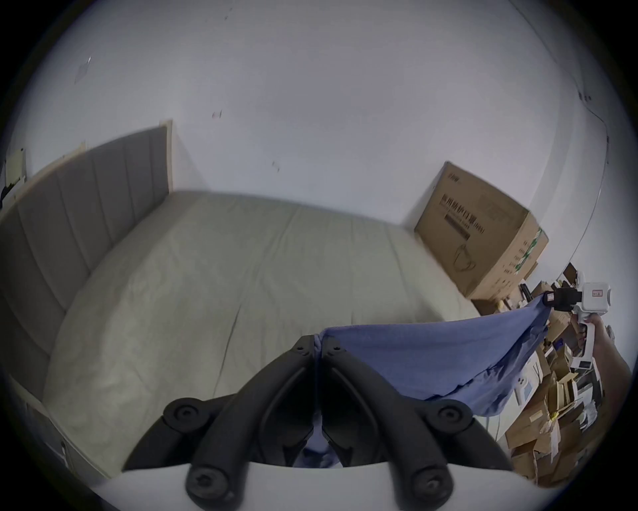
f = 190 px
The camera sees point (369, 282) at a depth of 0.608 metres.
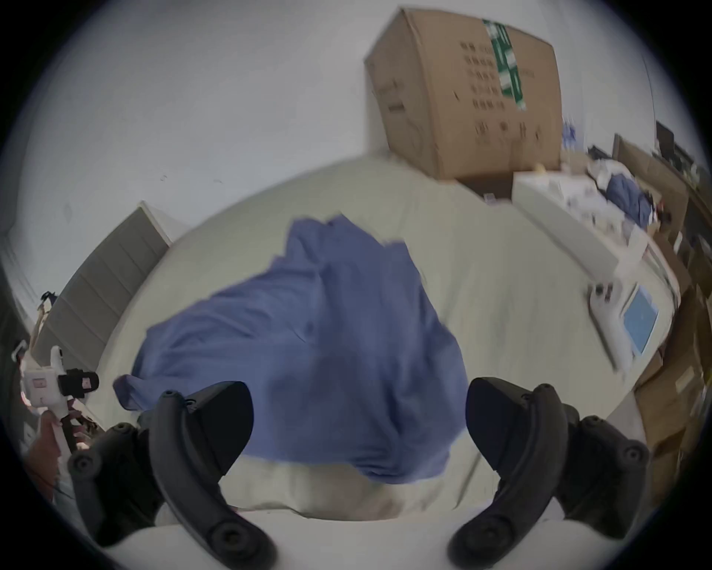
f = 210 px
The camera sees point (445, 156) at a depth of 0.456 metres.
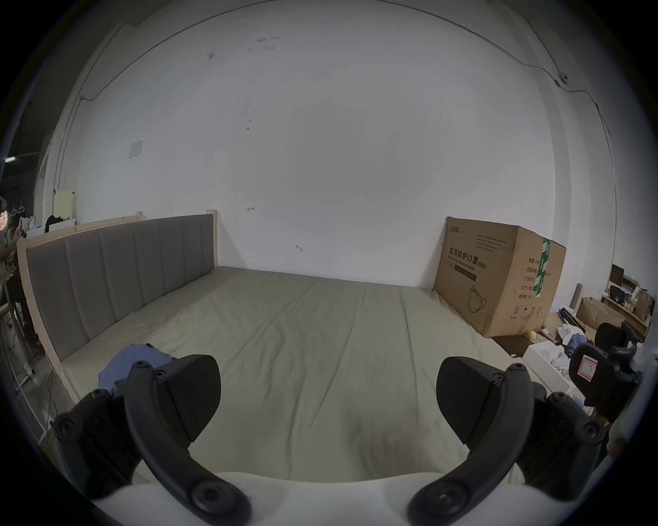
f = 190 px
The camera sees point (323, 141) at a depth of 1.009 metres.
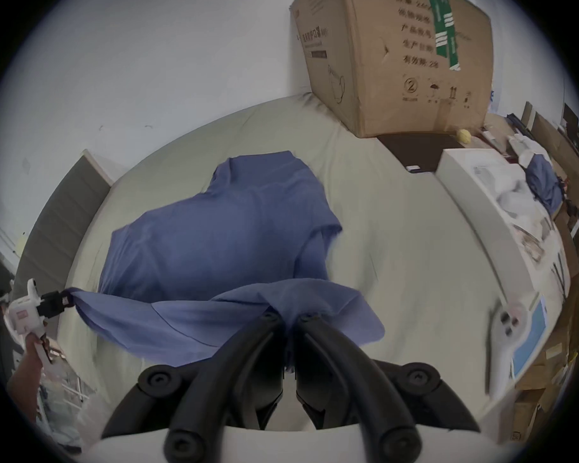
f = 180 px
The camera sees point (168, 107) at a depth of 0.670 metres.
